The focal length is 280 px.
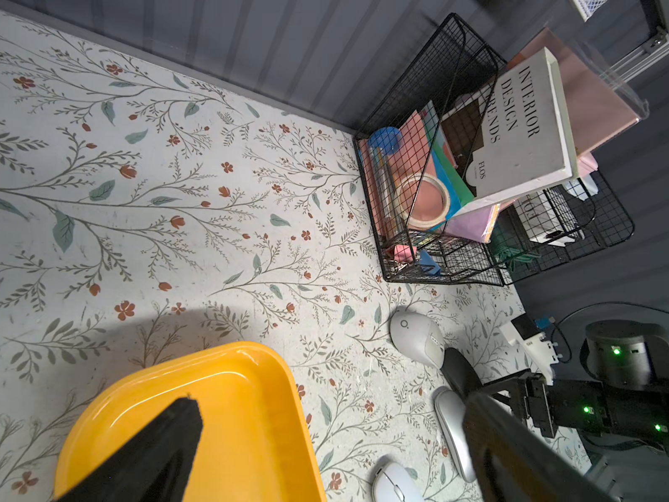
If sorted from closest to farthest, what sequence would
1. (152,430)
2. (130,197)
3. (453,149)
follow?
(152,430) → (130,197) → (453,149)

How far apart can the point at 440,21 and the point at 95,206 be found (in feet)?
1.82

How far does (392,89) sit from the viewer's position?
0.54 m

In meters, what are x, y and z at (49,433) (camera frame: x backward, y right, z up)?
(-0.207, -0.215, -0.129)

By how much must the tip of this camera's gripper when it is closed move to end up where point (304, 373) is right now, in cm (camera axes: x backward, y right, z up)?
(-24.3, -3.4, -8.7)

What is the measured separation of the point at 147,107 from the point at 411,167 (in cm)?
42.6

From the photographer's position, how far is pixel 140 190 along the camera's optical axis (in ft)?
1.03

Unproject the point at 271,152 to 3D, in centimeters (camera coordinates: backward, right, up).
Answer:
(-44.6, -10.1, 14.7)

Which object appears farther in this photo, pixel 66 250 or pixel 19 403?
pixel 66 250

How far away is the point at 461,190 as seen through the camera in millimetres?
466

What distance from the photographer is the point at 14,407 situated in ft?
0.66

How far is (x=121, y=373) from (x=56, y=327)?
0.06 metres

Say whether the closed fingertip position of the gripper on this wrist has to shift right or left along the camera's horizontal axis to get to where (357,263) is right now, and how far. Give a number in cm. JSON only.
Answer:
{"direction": "right", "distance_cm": 3.8}

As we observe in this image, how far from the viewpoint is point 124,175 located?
30.9 cm

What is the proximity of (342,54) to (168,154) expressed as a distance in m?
0.33

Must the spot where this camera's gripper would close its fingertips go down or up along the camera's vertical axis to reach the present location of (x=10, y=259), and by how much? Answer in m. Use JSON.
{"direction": "up", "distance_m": 0.044}

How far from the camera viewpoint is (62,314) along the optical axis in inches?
9.34

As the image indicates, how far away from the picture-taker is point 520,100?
409 mm

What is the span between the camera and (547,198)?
0.46 meters

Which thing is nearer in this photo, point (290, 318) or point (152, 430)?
point (152, 430)

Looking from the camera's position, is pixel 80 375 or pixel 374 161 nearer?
pixel 80 375

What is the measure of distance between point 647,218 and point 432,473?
2.216 feet

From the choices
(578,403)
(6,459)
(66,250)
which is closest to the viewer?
(6,459)

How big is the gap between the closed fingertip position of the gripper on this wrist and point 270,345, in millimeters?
249

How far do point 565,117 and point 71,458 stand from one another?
596 mm

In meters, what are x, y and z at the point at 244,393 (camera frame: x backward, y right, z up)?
(-0.287, -0.093, -0.137)

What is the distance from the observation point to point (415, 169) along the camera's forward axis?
0.53m
